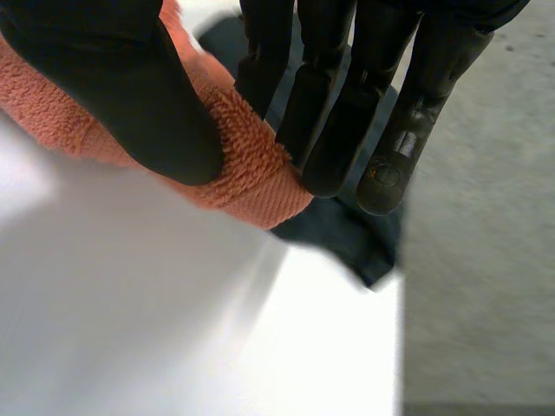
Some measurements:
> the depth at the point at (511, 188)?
65.9 cm.
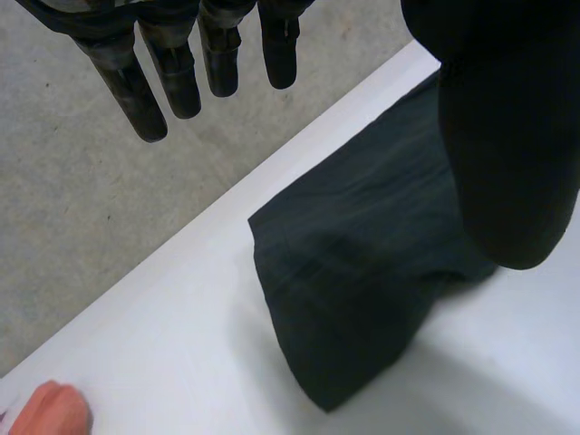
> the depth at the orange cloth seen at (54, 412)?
31.8 cm.
